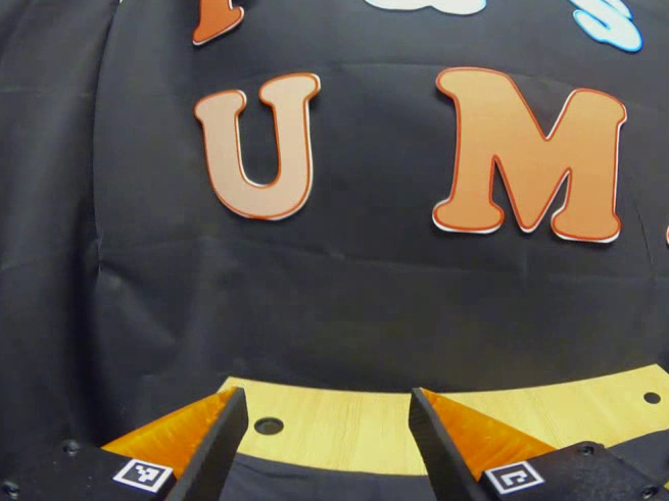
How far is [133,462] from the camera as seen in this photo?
61 millimetres

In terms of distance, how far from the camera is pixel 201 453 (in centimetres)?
8.0

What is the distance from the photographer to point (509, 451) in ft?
0.251

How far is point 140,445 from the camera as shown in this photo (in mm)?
76

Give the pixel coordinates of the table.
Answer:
(342,433)
